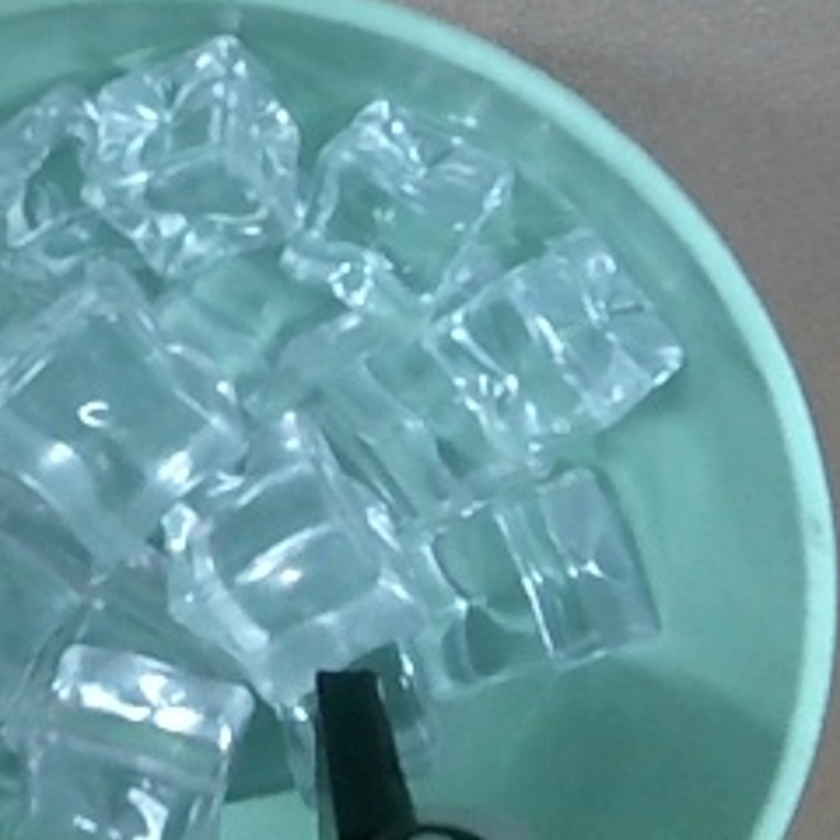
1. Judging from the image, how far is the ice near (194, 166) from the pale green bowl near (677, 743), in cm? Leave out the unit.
8.2
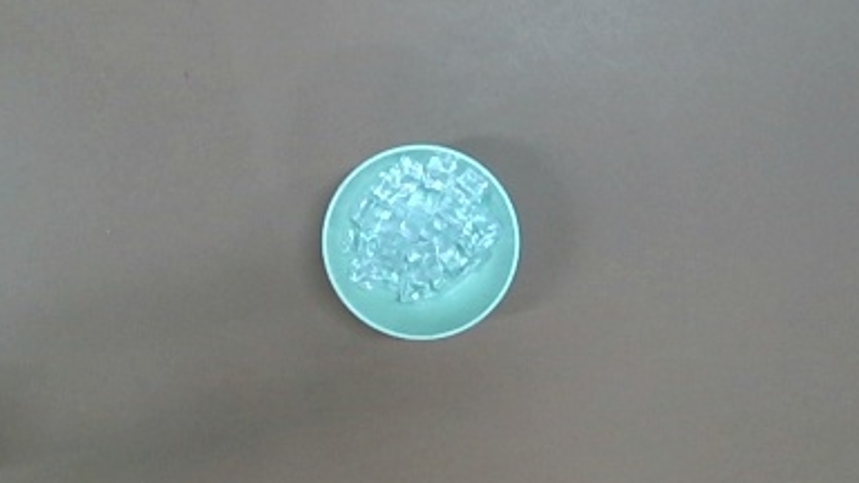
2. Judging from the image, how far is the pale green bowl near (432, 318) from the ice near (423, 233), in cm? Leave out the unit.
6.0
